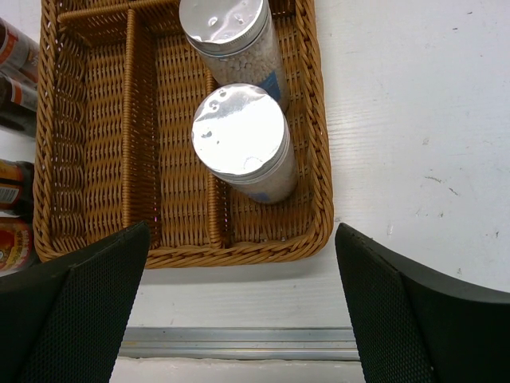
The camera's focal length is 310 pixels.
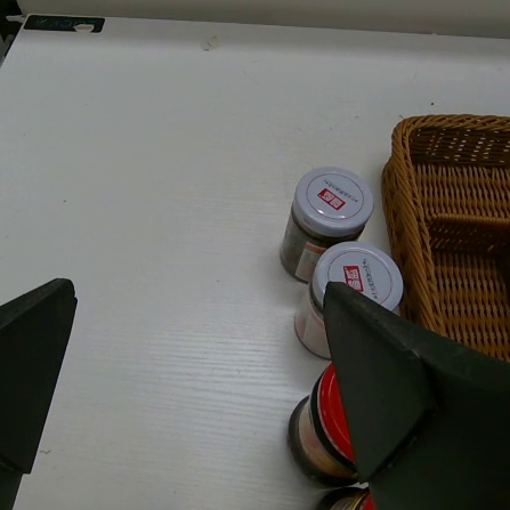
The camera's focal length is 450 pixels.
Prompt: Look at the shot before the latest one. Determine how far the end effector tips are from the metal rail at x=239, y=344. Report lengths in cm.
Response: 22.2cm from the fingertips.

